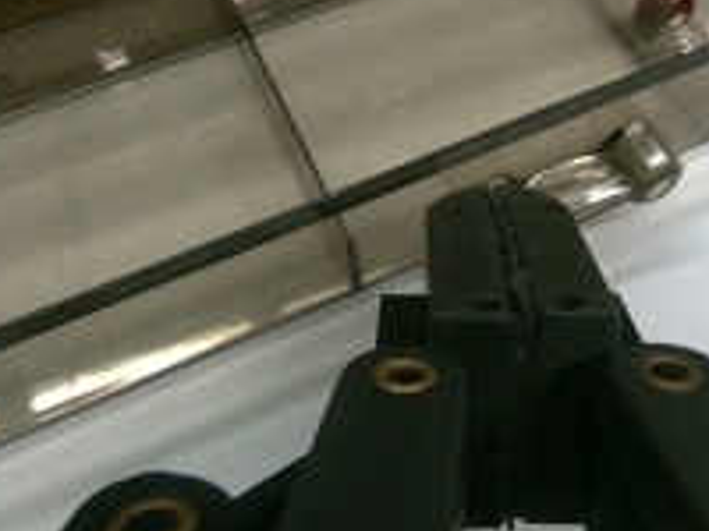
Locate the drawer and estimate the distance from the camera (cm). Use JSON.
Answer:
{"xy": [253, 136], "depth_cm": 15.1}

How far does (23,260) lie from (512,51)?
0.103m

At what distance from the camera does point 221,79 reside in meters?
0.159

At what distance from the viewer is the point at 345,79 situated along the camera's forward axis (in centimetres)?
15.6

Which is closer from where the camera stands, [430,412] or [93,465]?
[430,412]

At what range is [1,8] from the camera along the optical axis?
172 millimetres

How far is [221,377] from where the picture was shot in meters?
0.130

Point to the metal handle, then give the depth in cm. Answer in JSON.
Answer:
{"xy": [607, 164], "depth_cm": 12.2}

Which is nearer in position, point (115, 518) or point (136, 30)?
point (115, 518)

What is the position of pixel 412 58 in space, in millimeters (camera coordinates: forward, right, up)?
(157, 12, 43)

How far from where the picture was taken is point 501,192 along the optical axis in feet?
0.320

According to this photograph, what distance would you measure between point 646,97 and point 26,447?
0.113 m

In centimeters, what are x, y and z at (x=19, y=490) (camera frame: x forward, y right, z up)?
(12.6, -5.2, -3.5)

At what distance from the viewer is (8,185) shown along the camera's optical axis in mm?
152

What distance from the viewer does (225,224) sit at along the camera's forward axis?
5.64 inches

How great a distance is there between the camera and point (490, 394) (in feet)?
0.235

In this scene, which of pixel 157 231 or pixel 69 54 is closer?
pixel 157 231

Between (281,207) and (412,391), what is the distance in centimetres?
8.4
